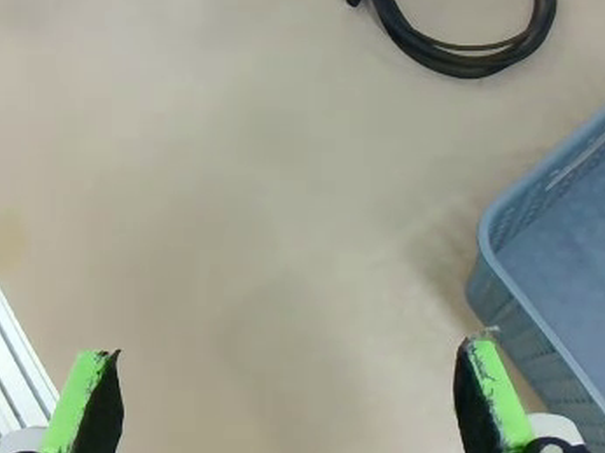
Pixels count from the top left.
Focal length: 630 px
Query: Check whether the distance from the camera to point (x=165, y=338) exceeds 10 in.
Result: yes
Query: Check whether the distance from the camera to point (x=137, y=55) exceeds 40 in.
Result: no
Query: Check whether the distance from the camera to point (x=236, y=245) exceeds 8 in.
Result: yes
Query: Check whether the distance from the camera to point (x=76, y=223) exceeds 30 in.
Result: no
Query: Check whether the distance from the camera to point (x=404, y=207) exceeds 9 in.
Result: yes
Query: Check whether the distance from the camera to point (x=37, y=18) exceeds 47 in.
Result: no
